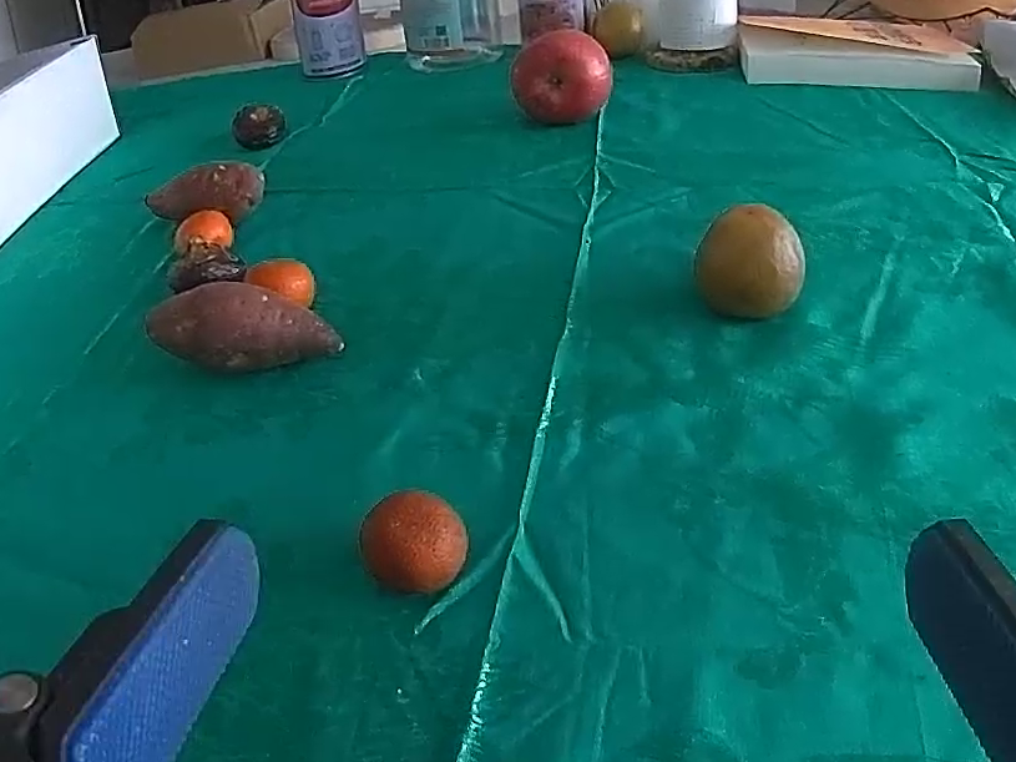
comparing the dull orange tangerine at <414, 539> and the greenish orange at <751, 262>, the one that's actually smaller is the dull orange tangerine.
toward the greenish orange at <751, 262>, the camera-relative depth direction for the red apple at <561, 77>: closer
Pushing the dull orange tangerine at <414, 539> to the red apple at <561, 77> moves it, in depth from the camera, farther
